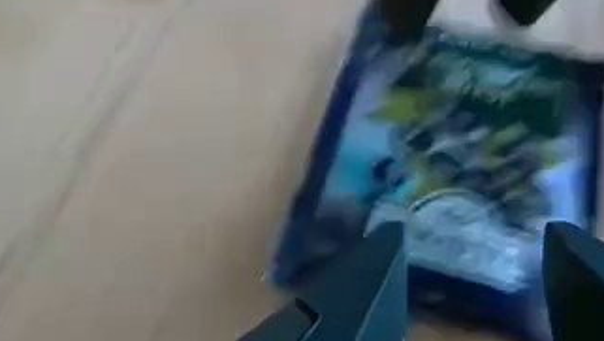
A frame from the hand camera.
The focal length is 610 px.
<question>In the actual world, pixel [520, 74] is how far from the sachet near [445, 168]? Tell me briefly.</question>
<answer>Straight line: 0.034 metres.</answer>
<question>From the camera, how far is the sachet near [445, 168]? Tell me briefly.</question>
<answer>Around 0.135 metres.</answer>
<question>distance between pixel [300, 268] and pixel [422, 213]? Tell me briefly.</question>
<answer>Best guess: 0.028 metres.</answer>
